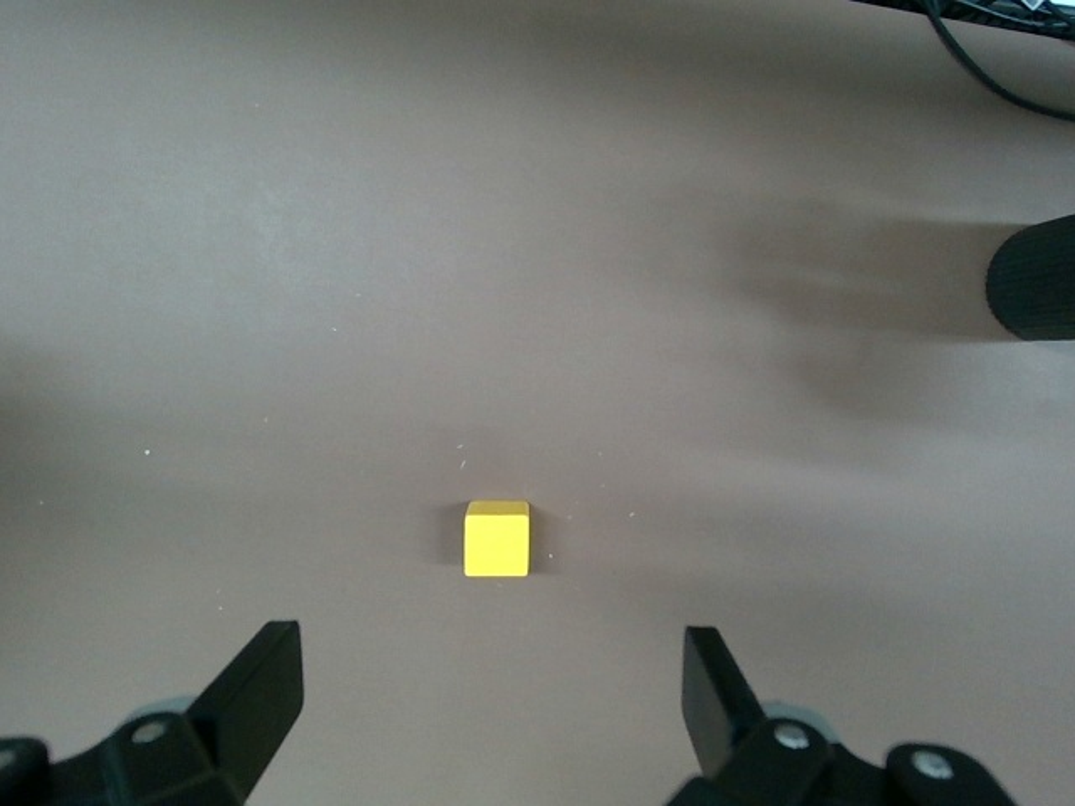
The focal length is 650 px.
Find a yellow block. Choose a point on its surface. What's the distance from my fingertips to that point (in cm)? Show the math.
Where the fingertips would meet: pixel (498, 642), depth ~ 16.4 cm
Yellow block: pixel (494, 524), depth ~ 50.6 cm
Forward = object depth - fingertip depth = 50.6 - 16.4 = 34.2 cm
Right of the fingertips ~ -2.6 cm
Down from the fingertips ~ 3.3 cm
Straight-line distance = sqrt(forward**2 + right**2 + down**2) = sqrt(34.2**2 + (-2.6)**2 + 3.3**2) = 34.5 cm
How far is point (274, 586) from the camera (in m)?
0.560
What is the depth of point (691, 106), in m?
0.521
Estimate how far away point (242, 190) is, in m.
0.528
